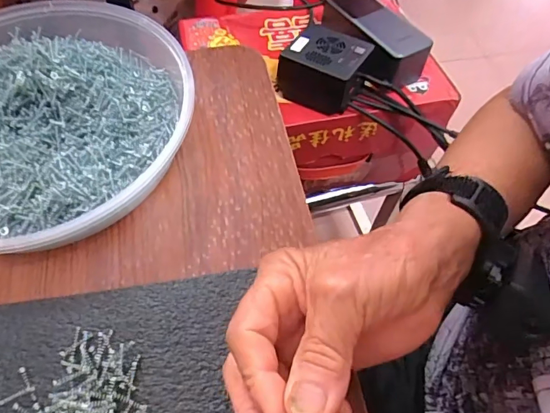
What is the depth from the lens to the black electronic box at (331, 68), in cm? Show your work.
Opposite edges: (280, 54), (357, 84)
True size across the line of sight: about 8.9 cm
Size in pixels = sqrt((357 - 280)^2 + (84 - 54)^2) = 83 px
Focal length: about 440 px
Distance = focal length * true size / size in pixels = 440 * 8.9 / 83 = 47.2 cm
